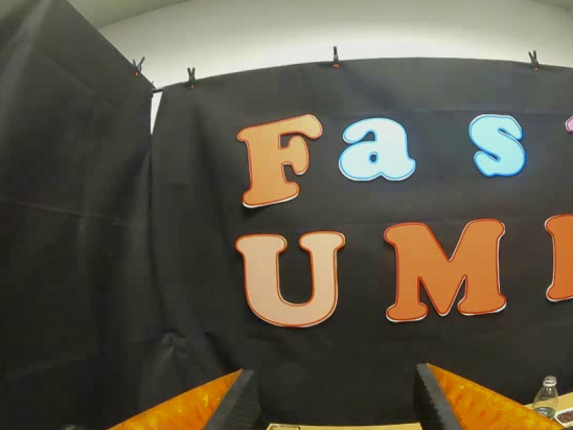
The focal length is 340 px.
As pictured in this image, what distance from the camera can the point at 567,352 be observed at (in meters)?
0.634

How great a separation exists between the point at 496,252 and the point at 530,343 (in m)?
0.329

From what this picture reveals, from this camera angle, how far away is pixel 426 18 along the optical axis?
1.793 m

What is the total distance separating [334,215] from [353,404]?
63.2 centimetres

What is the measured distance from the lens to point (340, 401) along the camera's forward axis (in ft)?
2.697

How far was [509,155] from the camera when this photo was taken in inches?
31.99

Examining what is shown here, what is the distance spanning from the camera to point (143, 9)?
225.0 centimetres

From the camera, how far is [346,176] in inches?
36.57

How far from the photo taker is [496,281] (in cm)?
74.5

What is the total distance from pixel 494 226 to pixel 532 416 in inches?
33.39

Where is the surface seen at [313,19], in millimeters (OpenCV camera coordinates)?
(140, -1547, 1958)

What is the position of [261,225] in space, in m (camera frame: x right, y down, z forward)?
(-0.072, 0.034, 0.966)

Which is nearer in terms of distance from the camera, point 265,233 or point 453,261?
point 453,261

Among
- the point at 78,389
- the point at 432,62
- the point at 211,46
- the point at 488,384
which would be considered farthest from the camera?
the point at 211,46

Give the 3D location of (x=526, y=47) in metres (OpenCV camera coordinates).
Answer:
(1.628, -1.373, 1.612)

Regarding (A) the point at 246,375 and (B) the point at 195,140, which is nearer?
(A) the point at 246,375

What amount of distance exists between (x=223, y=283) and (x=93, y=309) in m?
0.405

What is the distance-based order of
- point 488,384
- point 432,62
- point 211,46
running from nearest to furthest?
point 488,384
point 432,62
point 211,46

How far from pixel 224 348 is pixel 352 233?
561mm

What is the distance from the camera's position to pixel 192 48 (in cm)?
211.4

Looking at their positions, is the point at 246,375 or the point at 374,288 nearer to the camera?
the point at 246,375

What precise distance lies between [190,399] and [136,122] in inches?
40.69

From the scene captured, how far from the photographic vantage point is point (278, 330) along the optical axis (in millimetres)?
902
